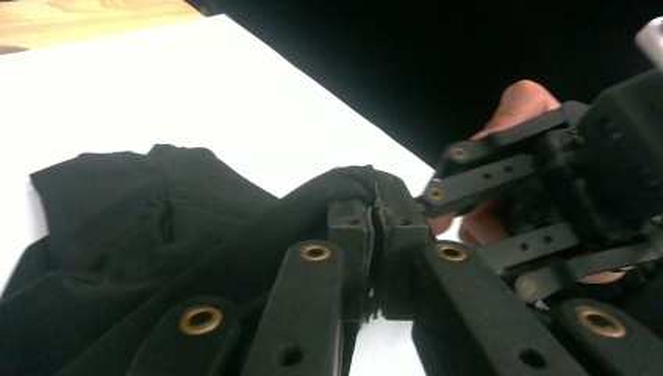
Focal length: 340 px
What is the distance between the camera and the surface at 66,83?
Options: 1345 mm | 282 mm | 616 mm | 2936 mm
282 mm
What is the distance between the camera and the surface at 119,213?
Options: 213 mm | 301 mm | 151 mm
213 mm
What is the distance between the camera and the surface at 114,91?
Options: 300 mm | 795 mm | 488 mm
300 mm
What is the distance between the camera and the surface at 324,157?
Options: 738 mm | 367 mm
367 mm
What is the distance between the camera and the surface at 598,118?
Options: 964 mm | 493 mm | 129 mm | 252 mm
129 mm
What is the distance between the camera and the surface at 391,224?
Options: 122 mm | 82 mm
82 mm
